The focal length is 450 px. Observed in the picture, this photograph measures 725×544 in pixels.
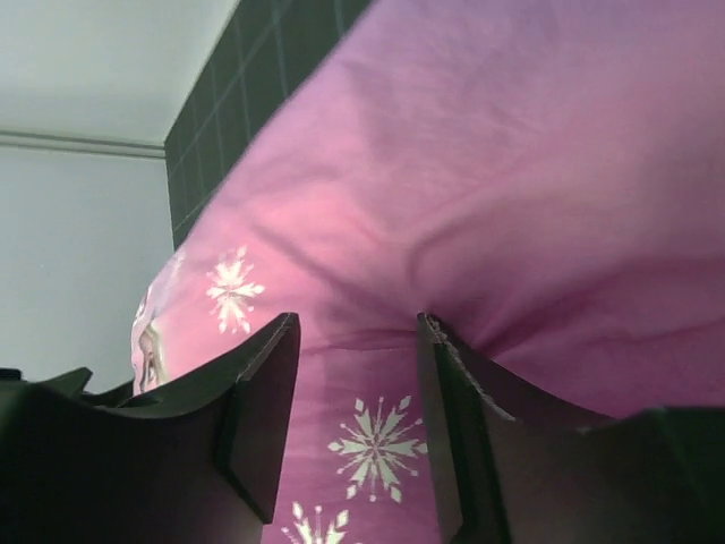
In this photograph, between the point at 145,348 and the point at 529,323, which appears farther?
the point at 145,348

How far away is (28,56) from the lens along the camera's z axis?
618 millimetres

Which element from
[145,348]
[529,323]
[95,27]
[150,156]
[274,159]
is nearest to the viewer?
[529,323]

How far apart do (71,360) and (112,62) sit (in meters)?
0.528

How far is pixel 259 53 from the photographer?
500mm

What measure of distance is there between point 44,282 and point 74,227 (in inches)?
4.56

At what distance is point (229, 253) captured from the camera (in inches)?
7.74

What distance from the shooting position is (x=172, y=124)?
2.809 ft

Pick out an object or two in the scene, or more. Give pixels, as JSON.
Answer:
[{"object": "fabric", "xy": [453, 170]}]

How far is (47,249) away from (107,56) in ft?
1.280

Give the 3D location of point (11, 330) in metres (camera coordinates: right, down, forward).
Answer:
(-0.619, 0.103, 0.770)

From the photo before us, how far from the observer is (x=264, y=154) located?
19.0 cm

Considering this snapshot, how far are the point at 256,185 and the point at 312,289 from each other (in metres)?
0.055

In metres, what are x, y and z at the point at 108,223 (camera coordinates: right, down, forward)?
(-0.510, -0.095, 0.876)

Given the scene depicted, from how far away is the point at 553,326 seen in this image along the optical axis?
0.137 metres

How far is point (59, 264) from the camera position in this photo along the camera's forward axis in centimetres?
82.2

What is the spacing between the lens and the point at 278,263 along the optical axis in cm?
17.5

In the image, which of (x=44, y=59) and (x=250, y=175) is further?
(x=44, y=59)
